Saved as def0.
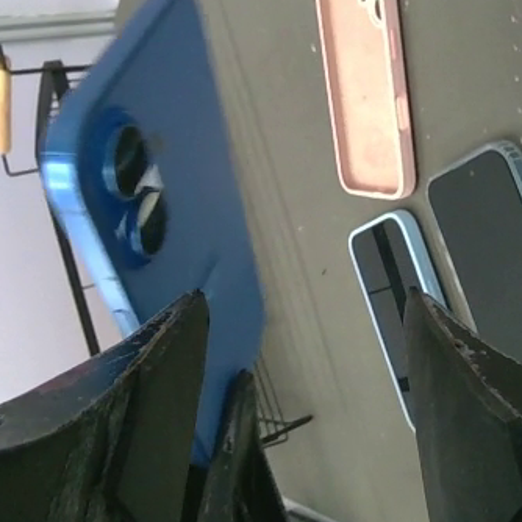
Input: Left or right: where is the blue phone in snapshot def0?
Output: left
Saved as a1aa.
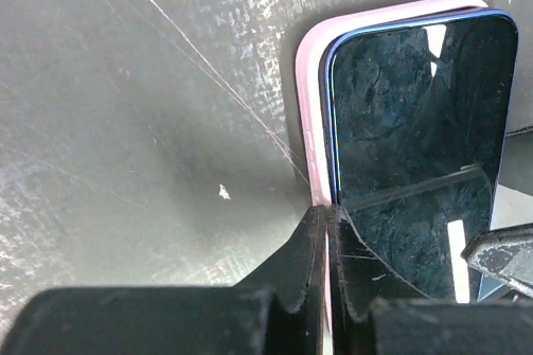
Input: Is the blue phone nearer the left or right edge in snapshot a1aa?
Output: right
